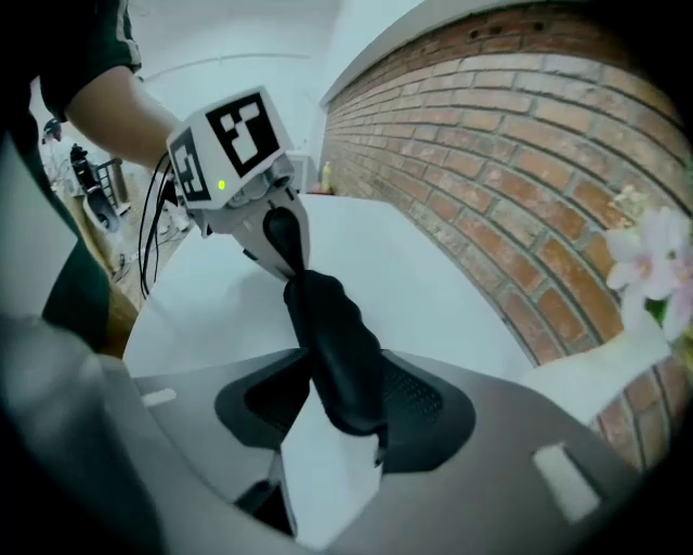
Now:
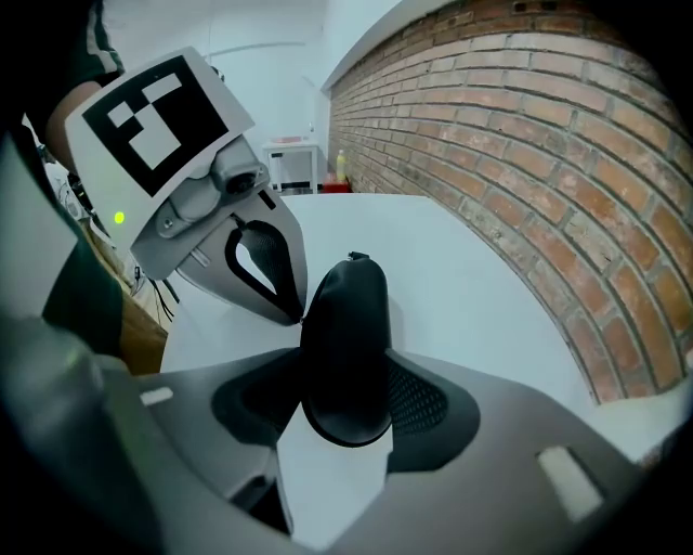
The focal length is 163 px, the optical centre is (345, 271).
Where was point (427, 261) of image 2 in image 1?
[363, 242]
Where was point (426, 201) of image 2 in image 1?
[387, 205]
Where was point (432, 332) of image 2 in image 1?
[348, 281]
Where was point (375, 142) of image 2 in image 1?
[356, 156]
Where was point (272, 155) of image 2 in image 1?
hidden
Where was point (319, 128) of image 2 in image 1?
[313, 140]
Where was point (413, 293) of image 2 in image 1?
[342, 258]
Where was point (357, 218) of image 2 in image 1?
[318, 212]
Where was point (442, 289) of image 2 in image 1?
[368, 259]
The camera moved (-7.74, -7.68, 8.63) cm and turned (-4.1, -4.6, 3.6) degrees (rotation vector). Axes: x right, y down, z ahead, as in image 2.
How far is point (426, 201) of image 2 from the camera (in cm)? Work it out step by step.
Same point in image 1: (387, 205)
Lens distortion: too large to triangulate
Estimated depth ≈ 46.3 cm
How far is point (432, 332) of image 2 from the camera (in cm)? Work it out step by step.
Same point in image 1: (348, 281)
Lens distortion: too large to triangulate
Estimated depth ≈ 17.6 cm
